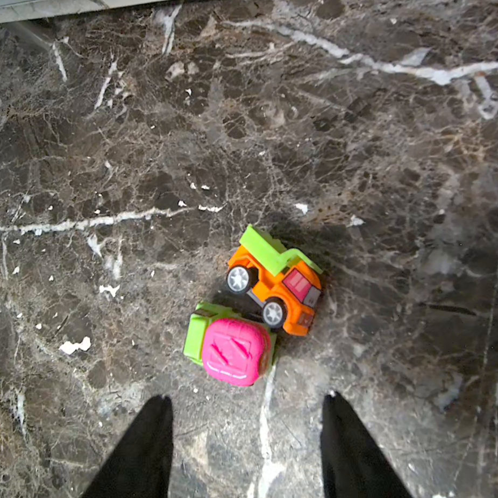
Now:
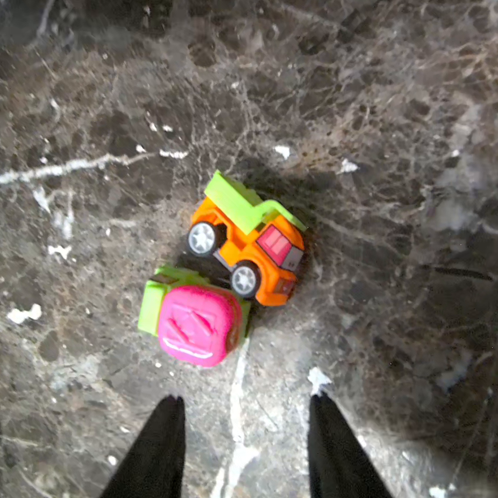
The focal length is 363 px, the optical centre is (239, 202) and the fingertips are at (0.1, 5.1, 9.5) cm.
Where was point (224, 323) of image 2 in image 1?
[257, 349]
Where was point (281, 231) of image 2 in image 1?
[302, 273]
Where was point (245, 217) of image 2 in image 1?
[273, 261]
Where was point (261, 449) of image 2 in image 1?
[286, 464]
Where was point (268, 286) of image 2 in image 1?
[293, 319]
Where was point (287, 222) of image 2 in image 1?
[307, 266]
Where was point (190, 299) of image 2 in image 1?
[229, 329]
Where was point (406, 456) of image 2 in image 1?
[411, 468]
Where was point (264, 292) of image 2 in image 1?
[290, 323]
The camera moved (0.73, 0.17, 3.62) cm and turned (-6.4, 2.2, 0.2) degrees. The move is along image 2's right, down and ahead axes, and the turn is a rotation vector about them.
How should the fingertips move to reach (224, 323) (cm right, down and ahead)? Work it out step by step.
Same point in image 1: (257, 349)
Lens distortion: small, but non-square pixels can throw off triangulation
Depth by eye ≈ 12.9 cm
Right of the camera ≈ -0.6 cm
Down from the camera ≈ 4.0 cm
From the fingertips = (right, down, depth) - fingertips = (-0.6, 4.0, 12.9) - (0.1, 5.1, 9.5) = (-0.7, -1.1, 3.4) cm
Between the fingers? no
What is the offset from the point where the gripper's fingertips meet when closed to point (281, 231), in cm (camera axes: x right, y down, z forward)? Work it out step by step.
Same point in image 1: (302, 273)
Lens distortion: small
Without the rotation = (302, 273) rotated by (6.4, -2.2, -0.2) degrees = (287, 231)
Disparity in x = 287 - 281 = 6 px, too small to triangulate
Depth by eye ≈ 13.3 cm
Right of the camera = (x - centre x) * depth / focal length = (281 - 239) * 13.3 / 363 = 1.5 cm
Down from the camera = (y - centre y) * depth / focal length = (231 - 202) * 13.3 / 363 = 1.1 cm
From the fingertips = (right, down, depth) - fingertips = (1.5, 1.1, 13.3) - (0.1, 5.1, 9.5) = (1.4, -4.0, 3.8) cm
Between the fingers? no
